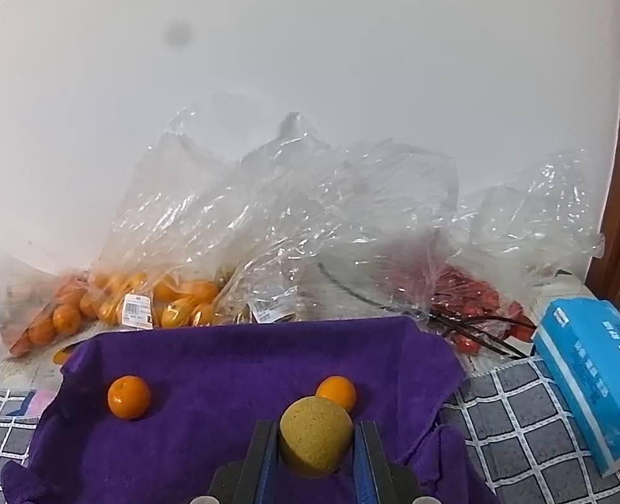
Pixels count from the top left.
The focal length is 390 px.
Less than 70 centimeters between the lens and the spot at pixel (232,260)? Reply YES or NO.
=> YES
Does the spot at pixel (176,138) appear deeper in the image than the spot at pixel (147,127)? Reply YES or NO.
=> NO
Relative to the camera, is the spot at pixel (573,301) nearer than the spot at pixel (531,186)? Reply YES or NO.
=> YES
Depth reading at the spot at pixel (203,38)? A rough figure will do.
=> The depth is 38 centimeters.
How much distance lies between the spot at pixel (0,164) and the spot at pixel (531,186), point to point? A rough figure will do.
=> About 68 centimeters, straight-line.
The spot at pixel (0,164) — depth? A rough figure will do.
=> The camera is 42 centimeters from the spot at pixel (0,164).
